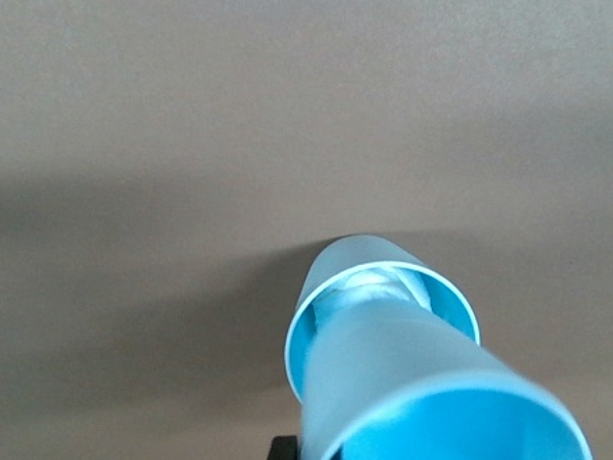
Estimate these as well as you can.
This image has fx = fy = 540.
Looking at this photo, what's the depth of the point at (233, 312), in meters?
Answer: 0.286 meters.
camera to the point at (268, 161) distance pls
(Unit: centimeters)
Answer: 26.8 centimeters.
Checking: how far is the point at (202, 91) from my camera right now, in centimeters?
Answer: 26.1 centimeters.
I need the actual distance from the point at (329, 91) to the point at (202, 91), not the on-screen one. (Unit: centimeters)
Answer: 5.9 centimeters.
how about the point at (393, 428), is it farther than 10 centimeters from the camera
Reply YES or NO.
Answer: YES.
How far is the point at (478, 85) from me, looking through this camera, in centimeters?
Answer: 26.0 centimeters.
